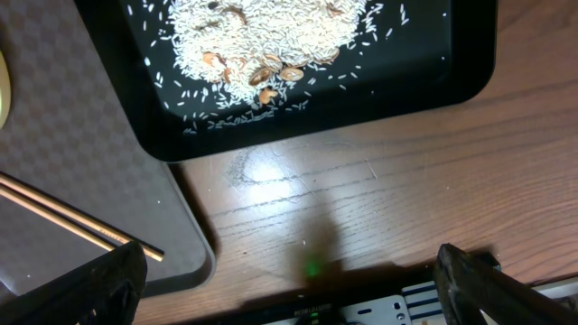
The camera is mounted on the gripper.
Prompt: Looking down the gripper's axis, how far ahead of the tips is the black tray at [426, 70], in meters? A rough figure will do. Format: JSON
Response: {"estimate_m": 0.18}

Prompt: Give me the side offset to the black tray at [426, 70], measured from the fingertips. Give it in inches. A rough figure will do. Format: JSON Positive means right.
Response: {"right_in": 5}

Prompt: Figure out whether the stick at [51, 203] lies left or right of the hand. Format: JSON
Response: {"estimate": "left"}

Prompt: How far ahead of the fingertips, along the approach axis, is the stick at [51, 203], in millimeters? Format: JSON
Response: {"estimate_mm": 188}

